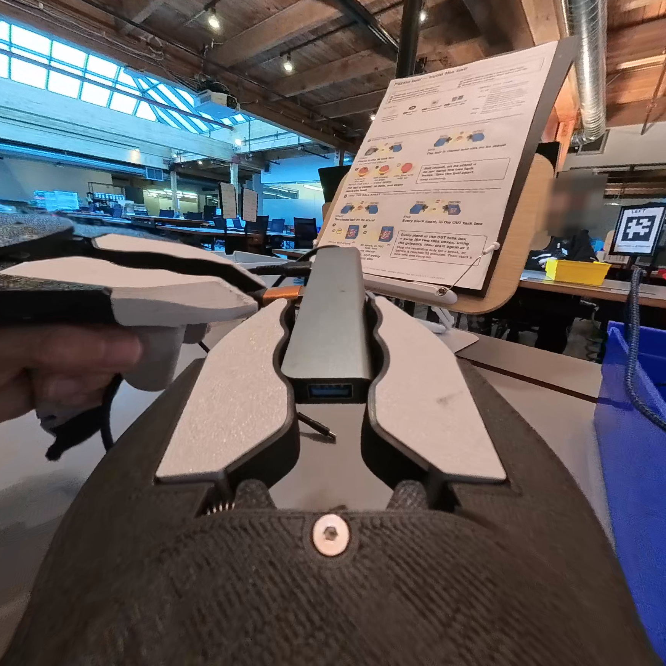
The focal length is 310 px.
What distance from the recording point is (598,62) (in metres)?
3.000

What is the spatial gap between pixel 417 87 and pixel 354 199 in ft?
0.852

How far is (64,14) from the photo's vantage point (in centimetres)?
339.8

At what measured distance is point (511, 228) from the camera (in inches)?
15.47

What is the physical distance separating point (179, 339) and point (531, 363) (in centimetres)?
49.7

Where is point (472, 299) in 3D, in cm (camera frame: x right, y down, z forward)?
(17.9, -4.4, 39.5)

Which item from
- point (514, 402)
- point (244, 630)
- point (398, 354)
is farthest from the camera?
point (514, 402)

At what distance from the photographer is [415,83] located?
573 millimetres

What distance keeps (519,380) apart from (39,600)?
18.13 inches

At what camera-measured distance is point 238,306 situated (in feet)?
0.450

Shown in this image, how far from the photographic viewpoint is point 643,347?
300mm

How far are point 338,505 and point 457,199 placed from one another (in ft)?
1.392

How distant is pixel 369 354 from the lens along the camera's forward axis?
0.333 feet

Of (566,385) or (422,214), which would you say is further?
(422,214)

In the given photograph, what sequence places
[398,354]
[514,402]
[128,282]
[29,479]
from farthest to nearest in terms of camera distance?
[514,402] → [29,479] → [128,282] → [398,354]

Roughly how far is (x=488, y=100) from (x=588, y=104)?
518.0 cm

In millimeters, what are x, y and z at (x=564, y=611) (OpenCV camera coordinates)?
(32, 38, 44)

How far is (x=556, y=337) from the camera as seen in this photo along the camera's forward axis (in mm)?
1713

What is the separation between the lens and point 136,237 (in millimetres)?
171

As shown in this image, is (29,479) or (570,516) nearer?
(570,516)

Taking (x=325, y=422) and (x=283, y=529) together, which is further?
(x=325, y=422)

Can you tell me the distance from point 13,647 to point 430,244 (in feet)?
1.541

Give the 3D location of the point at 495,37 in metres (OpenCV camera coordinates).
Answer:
(1.614, -2.948, 2.943)
